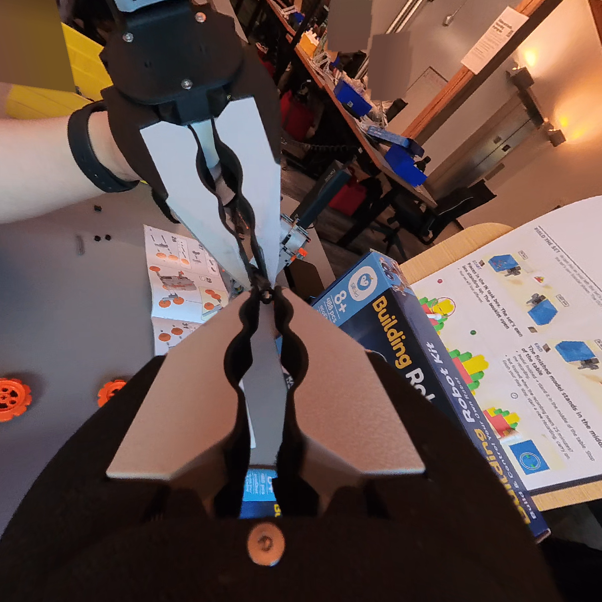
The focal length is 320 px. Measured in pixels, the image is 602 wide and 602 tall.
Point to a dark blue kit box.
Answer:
(410,372)

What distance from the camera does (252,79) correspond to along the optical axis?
0.590 ft

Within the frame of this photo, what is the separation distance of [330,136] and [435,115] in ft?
3.275

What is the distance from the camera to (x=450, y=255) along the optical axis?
1.637 ft

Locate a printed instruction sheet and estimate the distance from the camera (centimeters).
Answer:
(551, 330), 40.4 centimeters

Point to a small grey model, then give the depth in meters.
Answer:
[292,241], 0.576 meters

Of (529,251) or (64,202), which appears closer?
(64,202)

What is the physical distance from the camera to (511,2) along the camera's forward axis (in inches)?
204.14

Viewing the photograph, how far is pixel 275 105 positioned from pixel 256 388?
14.54 inches

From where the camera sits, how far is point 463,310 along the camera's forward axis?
45.9 centimetres

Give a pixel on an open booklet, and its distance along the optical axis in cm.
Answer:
(178, 277), 48.1 cm

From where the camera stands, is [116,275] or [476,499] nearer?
[476,499]

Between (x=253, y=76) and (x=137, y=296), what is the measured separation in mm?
335

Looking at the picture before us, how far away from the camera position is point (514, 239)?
0.460 meters

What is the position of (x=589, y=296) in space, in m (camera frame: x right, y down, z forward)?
(0.324, -0.002, 0.401)

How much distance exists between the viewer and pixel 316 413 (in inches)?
2.98

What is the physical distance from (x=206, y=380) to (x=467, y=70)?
3.980m

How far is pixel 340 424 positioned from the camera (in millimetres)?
73

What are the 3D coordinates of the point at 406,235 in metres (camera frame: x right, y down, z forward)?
(1.320, -0.808, 4.335)

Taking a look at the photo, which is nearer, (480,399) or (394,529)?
(394,529)

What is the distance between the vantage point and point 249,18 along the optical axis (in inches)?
196.74
